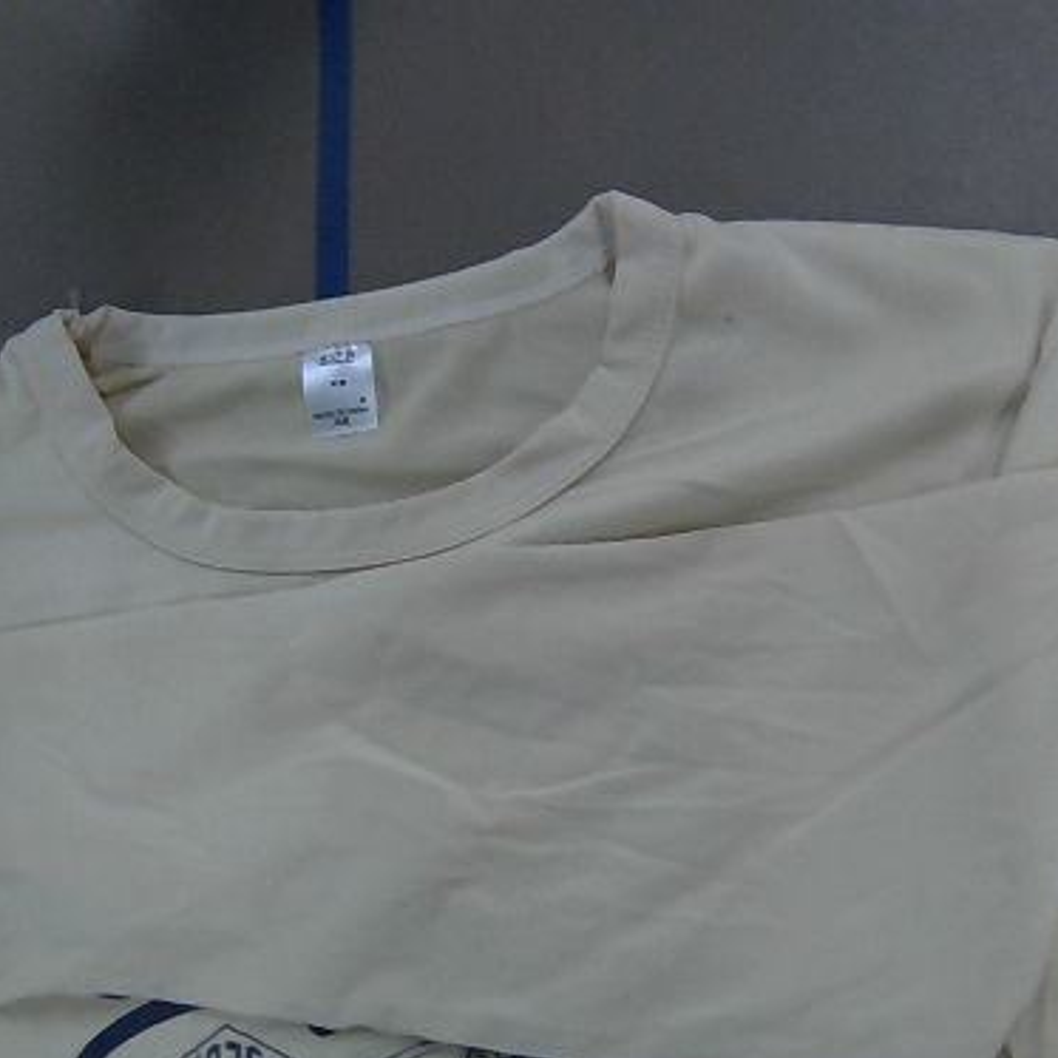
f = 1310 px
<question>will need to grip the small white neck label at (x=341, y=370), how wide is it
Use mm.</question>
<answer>It measures about 20 mm.</answer>
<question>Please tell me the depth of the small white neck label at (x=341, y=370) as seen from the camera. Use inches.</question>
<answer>It's roughly 14.7 in from the lens.</answer>
